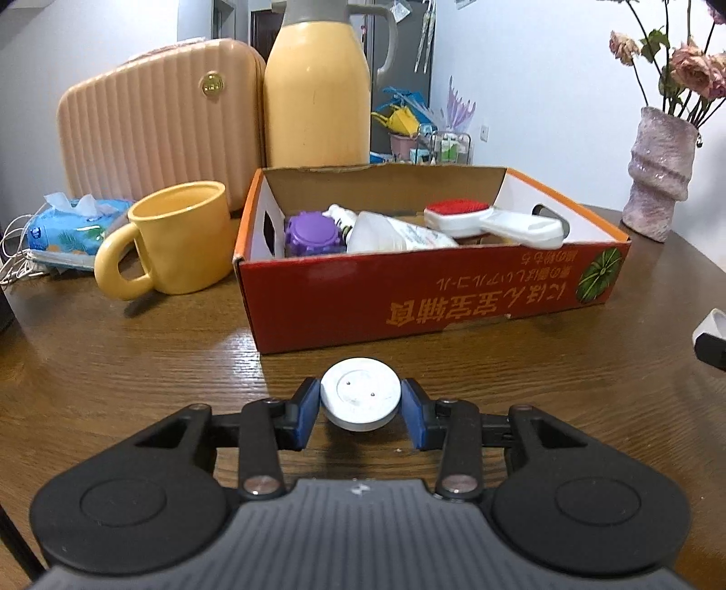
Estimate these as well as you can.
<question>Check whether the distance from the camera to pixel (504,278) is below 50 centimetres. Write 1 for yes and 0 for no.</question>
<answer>1</answer>
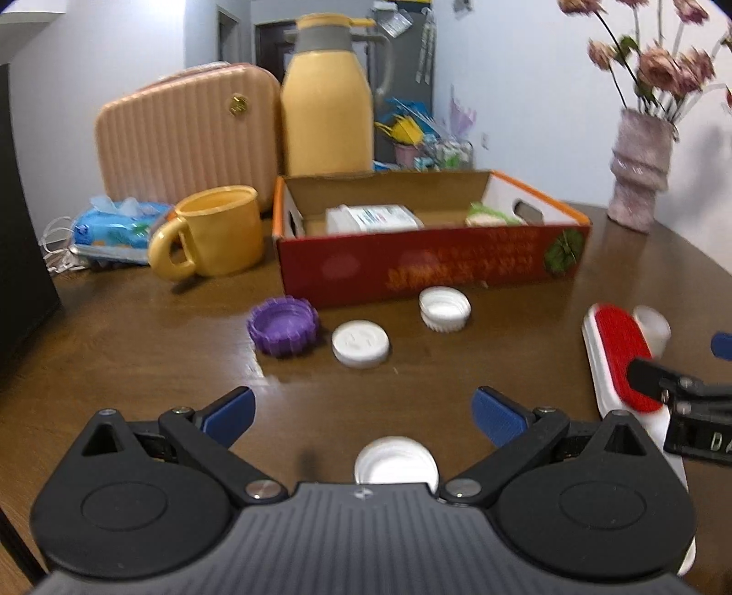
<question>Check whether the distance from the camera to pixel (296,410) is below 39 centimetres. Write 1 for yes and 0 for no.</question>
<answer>1</answer>
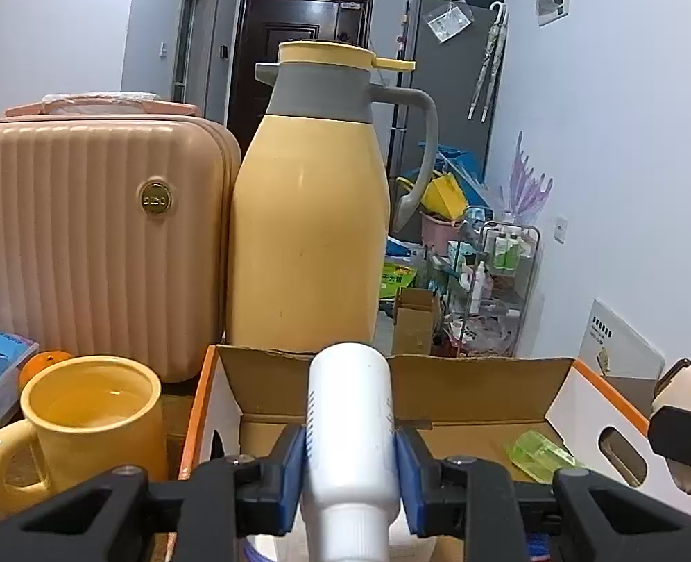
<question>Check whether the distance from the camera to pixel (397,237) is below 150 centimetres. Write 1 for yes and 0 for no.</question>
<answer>0</answer>
